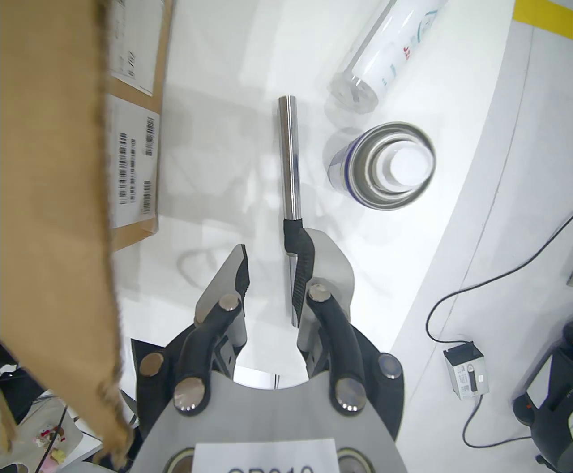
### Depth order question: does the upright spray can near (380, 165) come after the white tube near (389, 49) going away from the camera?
no

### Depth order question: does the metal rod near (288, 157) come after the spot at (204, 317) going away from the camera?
yes

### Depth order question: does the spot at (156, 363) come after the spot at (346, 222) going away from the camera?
no

